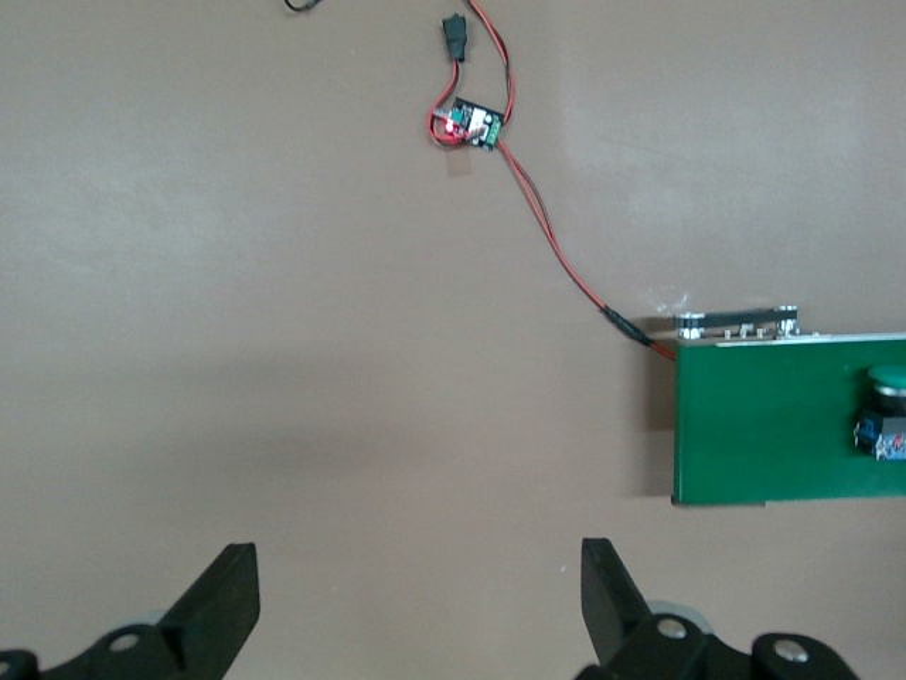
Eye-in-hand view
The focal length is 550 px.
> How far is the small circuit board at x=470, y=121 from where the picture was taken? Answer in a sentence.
The camera is separated from the small circuit board at x=470, y=121 by 51.3 cm.
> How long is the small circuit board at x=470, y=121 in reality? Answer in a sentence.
Physically, the small circuit board at x=470, y=121 is about 5.0 cm in length.
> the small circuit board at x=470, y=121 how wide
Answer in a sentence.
Measured across, the small circuit board at x=470, y=121 comes to 3.4 cm.
